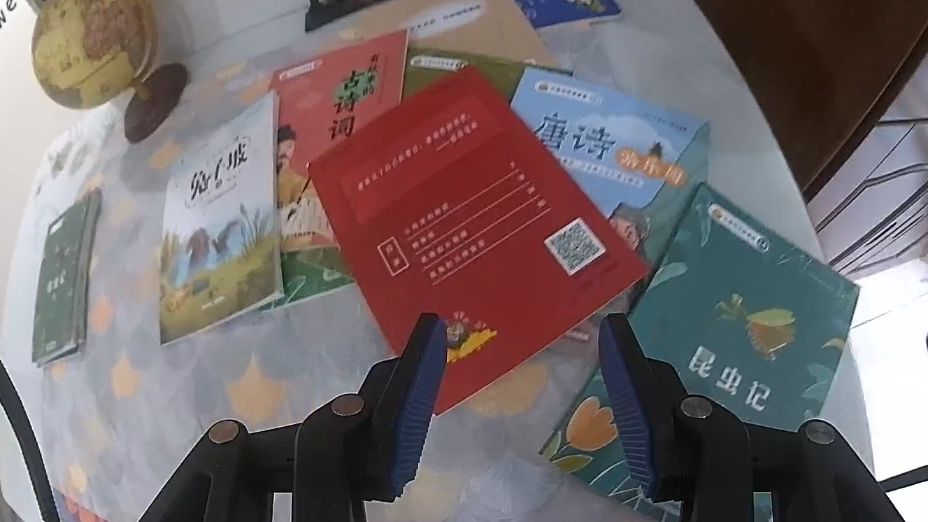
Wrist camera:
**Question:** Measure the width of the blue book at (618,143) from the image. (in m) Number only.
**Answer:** 0.131

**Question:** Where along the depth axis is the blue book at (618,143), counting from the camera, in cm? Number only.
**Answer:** 32.0

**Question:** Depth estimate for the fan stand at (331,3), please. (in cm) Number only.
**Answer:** 45.6

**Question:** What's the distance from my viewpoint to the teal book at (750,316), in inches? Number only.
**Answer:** 10.2

